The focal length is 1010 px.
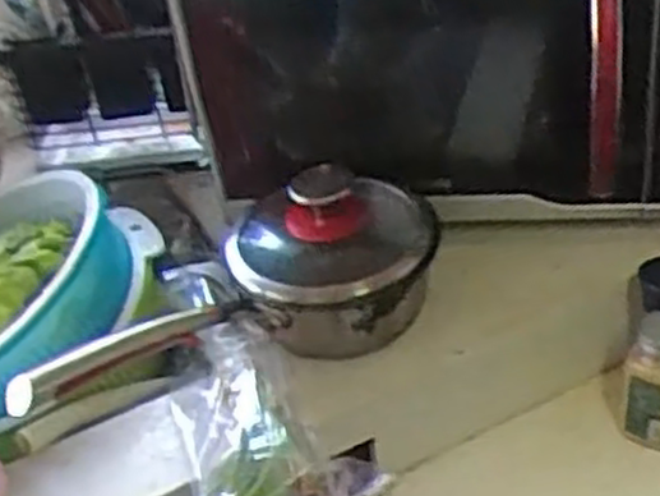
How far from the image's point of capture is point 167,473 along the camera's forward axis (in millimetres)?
776

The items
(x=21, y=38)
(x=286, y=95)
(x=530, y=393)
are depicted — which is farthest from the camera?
(x=286, y=95)

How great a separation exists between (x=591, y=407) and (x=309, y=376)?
0.26 meters

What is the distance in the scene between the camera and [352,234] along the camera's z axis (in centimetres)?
84.5

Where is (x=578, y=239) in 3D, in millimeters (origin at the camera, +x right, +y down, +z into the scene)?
(229, -8, 920)

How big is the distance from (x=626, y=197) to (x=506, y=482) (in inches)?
10.76

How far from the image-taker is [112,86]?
3.513 feet

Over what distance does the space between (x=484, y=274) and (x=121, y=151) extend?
43.2 cm

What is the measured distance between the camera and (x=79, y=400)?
84.5 centimetres

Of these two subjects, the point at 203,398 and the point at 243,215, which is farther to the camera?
the point at 243,215

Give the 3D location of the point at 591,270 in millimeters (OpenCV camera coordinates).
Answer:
(238, 20, 907)

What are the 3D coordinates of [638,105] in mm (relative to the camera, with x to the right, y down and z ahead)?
(263, -121, 849)

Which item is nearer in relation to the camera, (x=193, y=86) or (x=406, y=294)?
(x=406, y=294)

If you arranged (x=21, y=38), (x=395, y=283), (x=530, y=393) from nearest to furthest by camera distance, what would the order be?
(x=395, y=283), (x=530, y=393), (x=21, y=38)

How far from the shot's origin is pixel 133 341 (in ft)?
2.49

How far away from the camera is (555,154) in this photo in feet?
2.98

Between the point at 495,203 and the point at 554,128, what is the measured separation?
85 mm

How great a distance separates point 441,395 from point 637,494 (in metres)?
0.18

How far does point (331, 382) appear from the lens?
2.774ft

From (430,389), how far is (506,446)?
85 millimetres

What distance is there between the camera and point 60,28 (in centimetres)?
105.4

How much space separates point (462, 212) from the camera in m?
0.93
